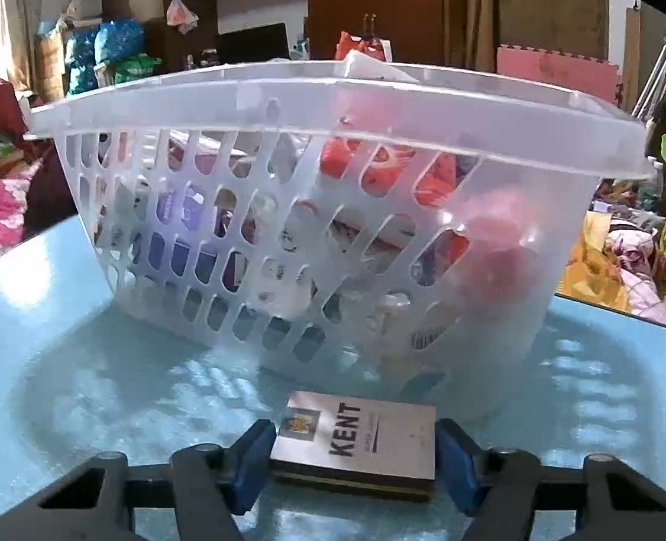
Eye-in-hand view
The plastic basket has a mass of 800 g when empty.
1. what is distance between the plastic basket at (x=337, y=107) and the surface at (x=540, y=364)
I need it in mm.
~168mm
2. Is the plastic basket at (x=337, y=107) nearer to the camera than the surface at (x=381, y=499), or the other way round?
The plastic basket at (x=337, y=107)
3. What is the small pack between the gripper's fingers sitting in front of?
A translucent plastic basket
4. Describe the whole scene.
A translucent plastic basket full of assorted items stands on a shiny light blue surface. In front of it, a small Kent box sits between two dark gripper fingers. The room behind is cluttered with bags, fabrics and furniture.
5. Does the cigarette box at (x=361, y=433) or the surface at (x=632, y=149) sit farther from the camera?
The cigarette box at (x=361, y=433)
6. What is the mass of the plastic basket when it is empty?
800 g
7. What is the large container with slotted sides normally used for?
It is normally used for holding and carrying assorted household items.
